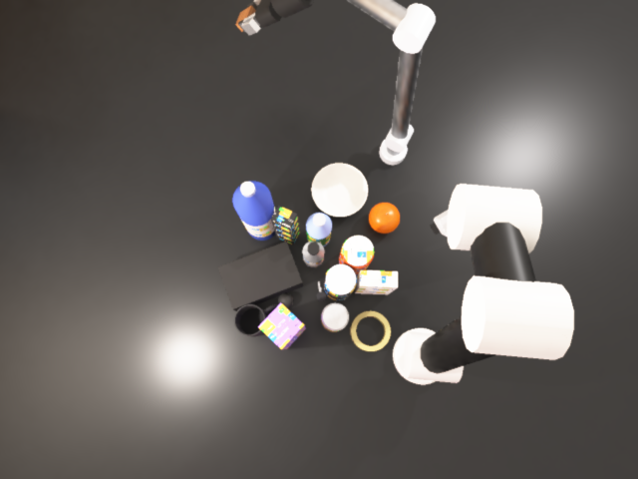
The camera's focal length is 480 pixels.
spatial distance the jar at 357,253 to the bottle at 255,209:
0.27 m
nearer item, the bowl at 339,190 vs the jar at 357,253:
the jar
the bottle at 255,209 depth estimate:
1.07 m
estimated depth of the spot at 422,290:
1.29 m
